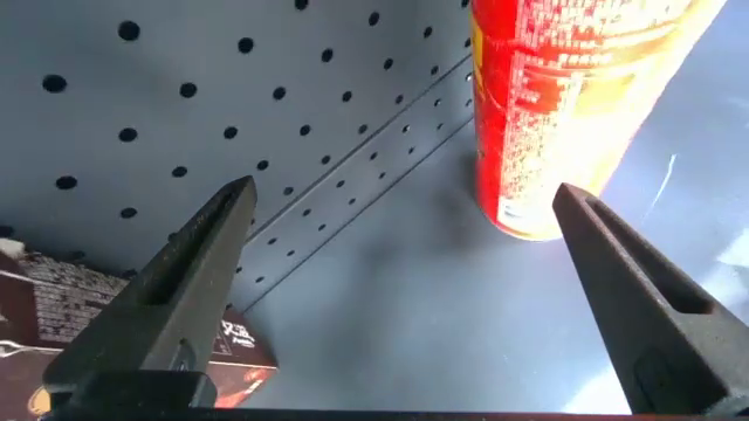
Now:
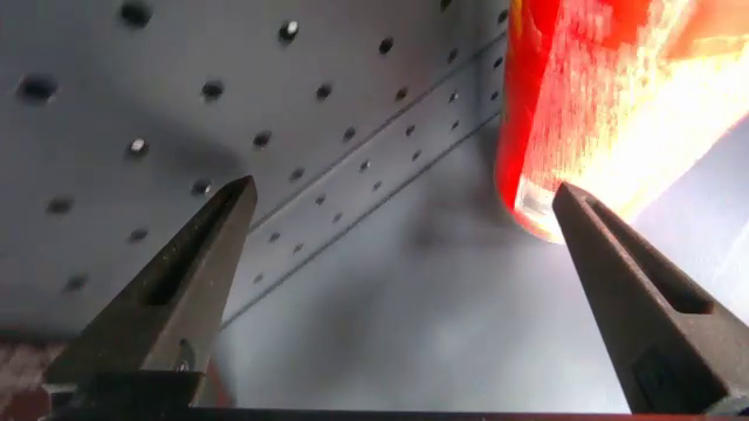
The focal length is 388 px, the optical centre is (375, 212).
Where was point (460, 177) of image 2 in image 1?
[419, 190]
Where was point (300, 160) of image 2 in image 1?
[290, 181]
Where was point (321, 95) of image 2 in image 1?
[303, 132]
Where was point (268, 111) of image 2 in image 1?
[267, 144]
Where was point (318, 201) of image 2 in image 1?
[306, 213]
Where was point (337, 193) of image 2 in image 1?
[321, 206]
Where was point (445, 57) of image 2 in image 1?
[395, 100]
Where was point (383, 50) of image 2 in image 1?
[346, 99]
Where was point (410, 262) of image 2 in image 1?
[382, 259]
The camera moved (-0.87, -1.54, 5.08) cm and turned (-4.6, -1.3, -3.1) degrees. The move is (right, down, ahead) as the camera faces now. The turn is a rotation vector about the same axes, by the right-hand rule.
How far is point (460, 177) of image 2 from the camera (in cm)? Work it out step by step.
Same point in image 1: (419, 190)
Lens distortion: small
With the camera's turn undone = (419, 190) rotated by (4.6, 1.3, 3.1) degrees = (430, 161)
Parallax in x = 430 - 460 = -30 px
Pixels from centre = 430 - 375 = 55 px
Depth = (focal length * move right - pixels from centre * move ahead) / parallax = (388 * (-0.87) - 55 * 5.08) / (-30) = (-337.56 - 279.4) / (-30) = -616.96 / (-30) = 20.6 cm
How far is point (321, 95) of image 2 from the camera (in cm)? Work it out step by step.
Same point in image 1: (303, 132)
Lens distortion: small
With the camera's turn undone = (303, 132) rotated by (4.6, 1.3, 3.1) degrees = (316, 96)
Parallax in x = 316 - 321 = -5 px, too small to triangulate
Depth ≈ 13.8 cm
